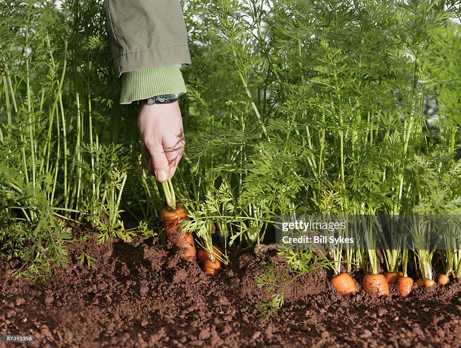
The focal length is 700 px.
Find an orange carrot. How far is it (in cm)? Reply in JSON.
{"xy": [177, 232], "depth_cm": 124.8}
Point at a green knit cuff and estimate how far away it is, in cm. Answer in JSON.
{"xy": [151, 83], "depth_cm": 109.4}
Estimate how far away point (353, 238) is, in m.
1.187
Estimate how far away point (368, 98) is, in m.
1.084
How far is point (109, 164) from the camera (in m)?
1.263
